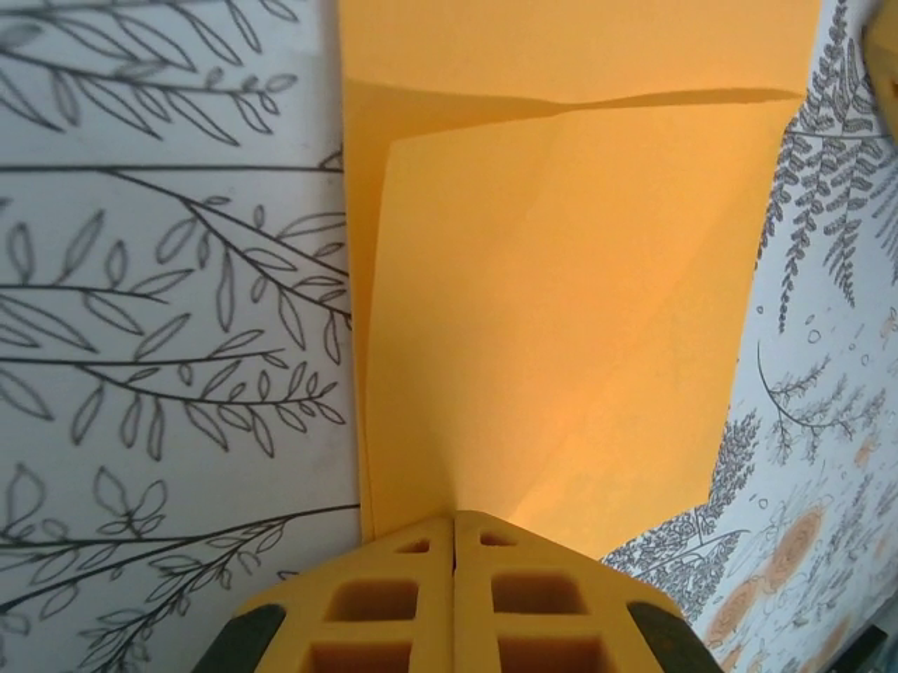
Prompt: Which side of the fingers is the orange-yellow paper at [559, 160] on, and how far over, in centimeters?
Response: right by 1.5 cm

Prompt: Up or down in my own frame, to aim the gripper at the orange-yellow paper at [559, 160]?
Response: up

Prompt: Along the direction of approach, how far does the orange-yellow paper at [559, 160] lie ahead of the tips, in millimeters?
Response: about 12 mm

